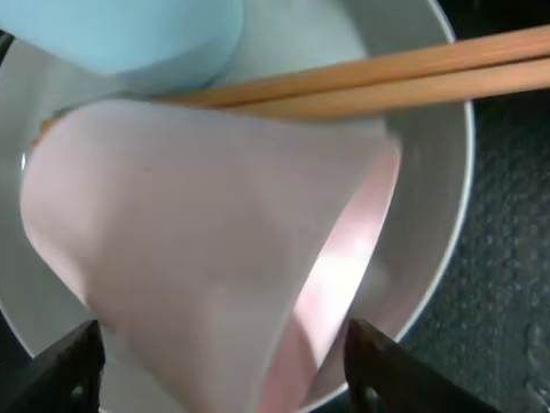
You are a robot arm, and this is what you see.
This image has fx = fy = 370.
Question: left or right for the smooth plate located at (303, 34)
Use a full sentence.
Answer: Horizontally, the smooth plate located at (303, 34) is offset from the gripper to the right.

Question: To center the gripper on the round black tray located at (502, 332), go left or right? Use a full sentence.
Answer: The lateral correction needed for the round black tray located at (502, 332) is to the right.

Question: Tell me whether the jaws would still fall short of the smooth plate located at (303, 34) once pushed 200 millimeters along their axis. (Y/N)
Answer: N

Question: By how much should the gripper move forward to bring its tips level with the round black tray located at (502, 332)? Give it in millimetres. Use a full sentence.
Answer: Only counting the approach direction, the round black tray located at (502, 332) is forward of the fingertip plane by 12 millimeters.

